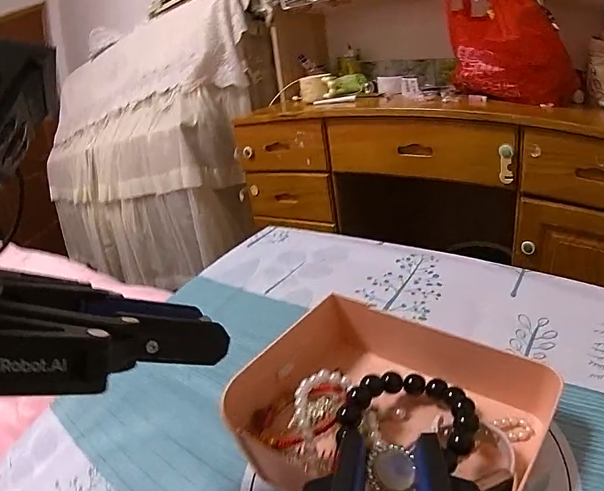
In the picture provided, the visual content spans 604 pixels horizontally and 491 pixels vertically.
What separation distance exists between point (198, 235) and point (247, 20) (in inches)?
29.36

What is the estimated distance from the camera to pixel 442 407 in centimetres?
23.9

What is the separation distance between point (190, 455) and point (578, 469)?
9.95 inches

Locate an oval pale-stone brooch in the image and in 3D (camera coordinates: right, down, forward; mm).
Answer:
(393, 473), at (27, 71, 113)

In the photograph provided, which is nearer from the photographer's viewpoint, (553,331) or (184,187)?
(553,331)

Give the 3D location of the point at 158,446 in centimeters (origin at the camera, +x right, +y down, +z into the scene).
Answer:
(-11.2, 13.8, 26.4)

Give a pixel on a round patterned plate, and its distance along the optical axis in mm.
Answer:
(561,465), 177 mm

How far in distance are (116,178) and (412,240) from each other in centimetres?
119.6

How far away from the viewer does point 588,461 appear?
173 mm

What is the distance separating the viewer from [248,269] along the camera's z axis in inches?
18.42

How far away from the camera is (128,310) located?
179mm

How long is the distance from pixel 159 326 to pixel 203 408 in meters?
0.163

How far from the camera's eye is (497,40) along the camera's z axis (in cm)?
79.9

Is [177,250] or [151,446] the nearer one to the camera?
[151,446]

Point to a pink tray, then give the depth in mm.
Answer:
(528, 364), 204 mm

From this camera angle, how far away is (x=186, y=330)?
0.164m

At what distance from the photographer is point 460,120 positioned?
32.75 inches

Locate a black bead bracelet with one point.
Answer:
(421, 382)

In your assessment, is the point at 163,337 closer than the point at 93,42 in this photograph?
Yes

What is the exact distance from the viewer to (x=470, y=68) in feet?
3.019

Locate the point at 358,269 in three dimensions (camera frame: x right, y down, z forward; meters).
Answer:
(0.058, 0.025, 0.421)
